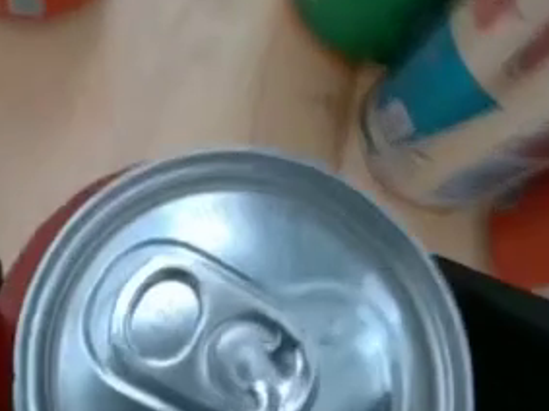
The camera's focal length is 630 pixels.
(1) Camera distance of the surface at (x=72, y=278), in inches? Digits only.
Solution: 2.9
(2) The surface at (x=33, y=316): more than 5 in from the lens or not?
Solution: no
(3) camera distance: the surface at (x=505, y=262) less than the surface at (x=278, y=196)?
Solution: no
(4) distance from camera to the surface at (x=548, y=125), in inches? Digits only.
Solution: 6.7
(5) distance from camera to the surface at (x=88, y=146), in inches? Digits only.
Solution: 8.0
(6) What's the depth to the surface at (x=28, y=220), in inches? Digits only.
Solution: 7.5
